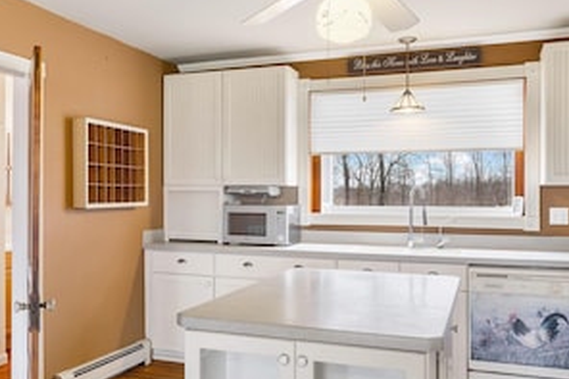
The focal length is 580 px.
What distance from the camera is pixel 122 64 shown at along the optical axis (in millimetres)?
4297

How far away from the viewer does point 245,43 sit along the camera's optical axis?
4387 millimetres

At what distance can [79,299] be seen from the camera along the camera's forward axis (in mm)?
3780

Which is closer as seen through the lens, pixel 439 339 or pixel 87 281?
pixel 439 339

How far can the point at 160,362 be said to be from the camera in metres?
4.48

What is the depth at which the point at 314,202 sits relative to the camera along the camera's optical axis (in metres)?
4.79

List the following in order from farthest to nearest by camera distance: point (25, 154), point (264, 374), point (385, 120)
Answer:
1. point (385, 120)
2. point (25, 154)
3. point (264, 374)

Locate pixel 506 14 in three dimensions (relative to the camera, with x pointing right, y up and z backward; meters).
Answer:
(1.37, 1.09, -3.77)

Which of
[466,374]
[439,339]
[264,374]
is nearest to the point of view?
[439,339]

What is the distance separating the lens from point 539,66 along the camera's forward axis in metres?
4.20

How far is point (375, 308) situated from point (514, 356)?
213cm

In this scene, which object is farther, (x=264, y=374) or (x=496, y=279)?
(x=496, y=279)

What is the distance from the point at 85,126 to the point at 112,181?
50cm

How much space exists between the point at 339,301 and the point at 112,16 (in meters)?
2.51

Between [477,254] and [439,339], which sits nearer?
[439,339]

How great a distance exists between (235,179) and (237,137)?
1.09ft

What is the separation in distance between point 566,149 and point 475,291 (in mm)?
1112

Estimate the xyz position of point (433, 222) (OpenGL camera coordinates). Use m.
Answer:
(1.11, -0.25, -4.47)

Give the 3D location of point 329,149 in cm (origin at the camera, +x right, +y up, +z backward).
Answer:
(35, 32, -472)

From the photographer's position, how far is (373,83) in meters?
4.58

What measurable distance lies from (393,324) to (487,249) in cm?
271

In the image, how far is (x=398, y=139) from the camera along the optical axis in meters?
4.53

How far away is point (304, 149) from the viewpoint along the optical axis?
15.6ft
